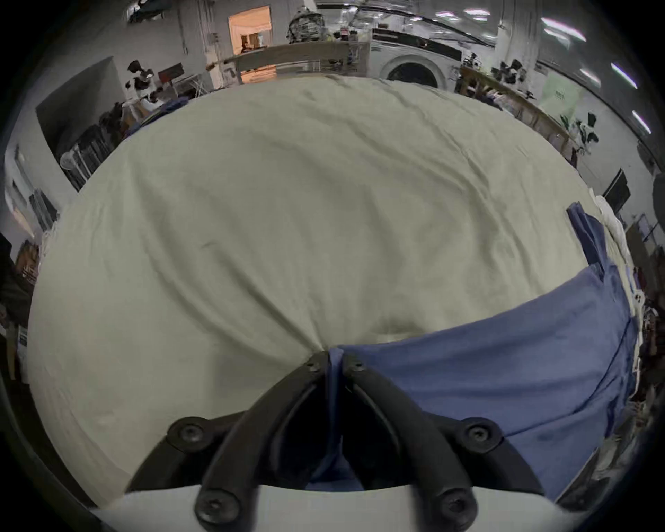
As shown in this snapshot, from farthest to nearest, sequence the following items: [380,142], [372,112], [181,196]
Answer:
[372,112], [380,142], [181,196]

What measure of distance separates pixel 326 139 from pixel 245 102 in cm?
30.3

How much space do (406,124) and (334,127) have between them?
0.114 m

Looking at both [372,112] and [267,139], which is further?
[372,112]

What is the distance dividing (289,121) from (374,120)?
4.76 inches

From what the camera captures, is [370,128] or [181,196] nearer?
[181,196]

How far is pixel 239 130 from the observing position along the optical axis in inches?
8.55

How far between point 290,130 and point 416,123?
0.626ft

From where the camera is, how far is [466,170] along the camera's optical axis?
179 mm

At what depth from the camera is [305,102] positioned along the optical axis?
10.72 inches

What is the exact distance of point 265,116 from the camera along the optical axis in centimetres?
23.9

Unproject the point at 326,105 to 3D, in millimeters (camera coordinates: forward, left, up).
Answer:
(259, 11, 269)

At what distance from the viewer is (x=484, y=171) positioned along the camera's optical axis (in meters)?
0.185

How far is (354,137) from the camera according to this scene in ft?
0.645

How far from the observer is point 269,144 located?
7.42 inches

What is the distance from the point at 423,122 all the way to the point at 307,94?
0.801ft

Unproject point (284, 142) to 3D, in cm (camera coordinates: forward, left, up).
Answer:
(19.0, 5.4, 14.0)

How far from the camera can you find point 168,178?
169 millimetres

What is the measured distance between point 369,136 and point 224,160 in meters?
0.169

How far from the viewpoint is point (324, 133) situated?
201 millimetres

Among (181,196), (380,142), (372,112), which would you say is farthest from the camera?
(372,112)

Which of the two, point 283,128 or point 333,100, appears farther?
point 333,100

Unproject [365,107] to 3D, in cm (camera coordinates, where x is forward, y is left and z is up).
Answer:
(26.0, -5.5, 27.0)
